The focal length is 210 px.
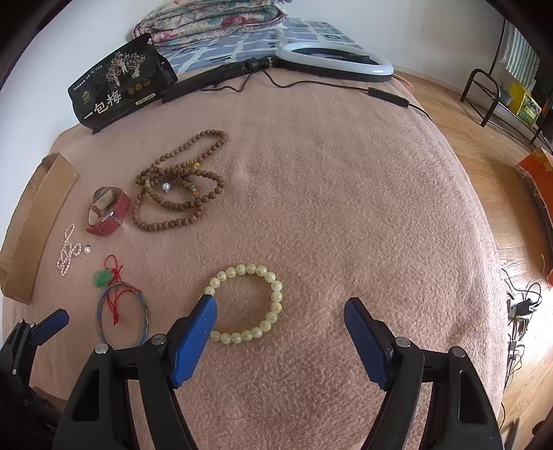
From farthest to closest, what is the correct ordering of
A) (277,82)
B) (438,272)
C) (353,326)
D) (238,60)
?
(238,60) → (277,82) → (438,272) → (353,326)

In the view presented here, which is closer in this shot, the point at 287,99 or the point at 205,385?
the point at 205,385

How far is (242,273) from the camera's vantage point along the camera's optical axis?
5.89 inches

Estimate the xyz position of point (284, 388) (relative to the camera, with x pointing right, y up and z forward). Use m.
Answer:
(0.004, -0.099, 0.118)

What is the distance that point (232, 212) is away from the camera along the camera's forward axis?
174 mm

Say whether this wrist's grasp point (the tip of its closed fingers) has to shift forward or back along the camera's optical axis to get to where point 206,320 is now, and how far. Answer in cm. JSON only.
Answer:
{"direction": "back", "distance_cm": 3.1}

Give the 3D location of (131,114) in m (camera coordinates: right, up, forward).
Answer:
(-0.300, 0.257, 0.298)

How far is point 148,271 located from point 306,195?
0.15 m

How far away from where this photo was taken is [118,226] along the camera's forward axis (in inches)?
7.09

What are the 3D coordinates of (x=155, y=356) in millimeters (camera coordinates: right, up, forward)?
(-46, -43, 61)

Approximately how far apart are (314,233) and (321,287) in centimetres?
4.2

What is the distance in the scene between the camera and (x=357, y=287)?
0.14m

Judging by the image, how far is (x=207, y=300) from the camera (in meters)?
0.11

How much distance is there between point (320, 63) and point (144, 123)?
316 millimetres

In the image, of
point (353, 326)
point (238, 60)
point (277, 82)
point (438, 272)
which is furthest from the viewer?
point (238, 60)

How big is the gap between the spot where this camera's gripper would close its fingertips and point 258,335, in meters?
0.03

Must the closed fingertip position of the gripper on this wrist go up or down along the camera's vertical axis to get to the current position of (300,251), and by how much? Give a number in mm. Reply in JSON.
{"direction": "up", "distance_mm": 28}

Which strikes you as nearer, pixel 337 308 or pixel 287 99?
pixel 337 308

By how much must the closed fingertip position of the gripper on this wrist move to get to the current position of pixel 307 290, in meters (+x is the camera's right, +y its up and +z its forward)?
(0.019, 0.002, 0.016)

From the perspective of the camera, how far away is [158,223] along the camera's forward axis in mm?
170

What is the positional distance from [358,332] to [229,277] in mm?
100

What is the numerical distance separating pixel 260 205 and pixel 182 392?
0.539 feet

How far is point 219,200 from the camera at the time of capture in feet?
0.59

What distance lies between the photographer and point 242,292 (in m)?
0.15

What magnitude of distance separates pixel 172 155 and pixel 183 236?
4.41 inches

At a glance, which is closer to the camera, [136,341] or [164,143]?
[136,341]

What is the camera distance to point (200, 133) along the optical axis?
0.721ft
